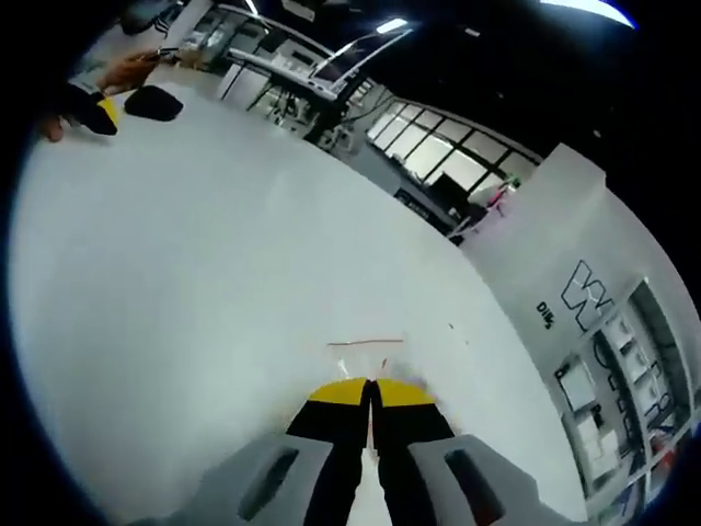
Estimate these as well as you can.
estimated depth of the broad white table at column 197, row 241: 12.1 cm
depth of pixel column 314, row 225: 23.9 cm
the broad white table at column 197, row 241 distance from pixel column 482, row 310: 52.8 cm
camera proximity pixel column 439, row 374 vs pixel column 421, row 157: Pixel column 439, row 374
